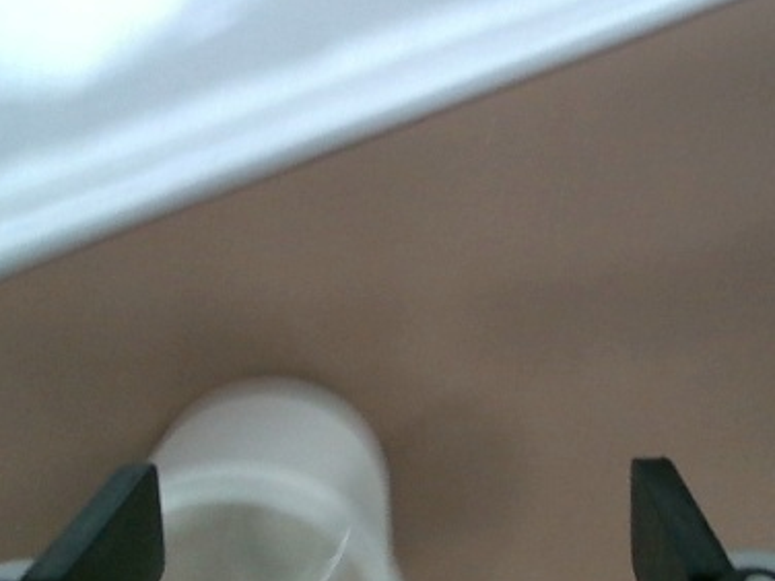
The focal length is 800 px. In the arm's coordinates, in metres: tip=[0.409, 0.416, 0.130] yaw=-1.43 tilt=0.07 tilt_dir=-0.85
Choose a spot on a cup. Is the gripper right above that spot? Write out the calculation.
Cup: at (283, 577)
Going straight down, the gripper lands at: (397, 316)
Offset right in the image ≈ -0.036 m
Offset up in the image ≈ -0.070 m
Image right, in the arm's axes = (cos(yaw), sin(yaw)) = (cos(-1.43), sin(-1.43)) = (0.140, -0.990)
Image up, in the arm's axes = (-sin(yaw), cos(yaw)) = (0.990, 0.140)
Move = offset right × image right + offset up × image up = -0.036 × (0.140, -0.990) + (-0.070) × (0.990, 0.140) = (-0.074, 0.026) m
Goal = tip + move = (0.409, 0.416) + (-0.074, 0.026) = (0.335, 0.442) m
Length of the move = √((-0.074)² + 0.026²) = 0.078 m
Lined up (within 0.02 m)? 0.078 ≥ 0.02, so no
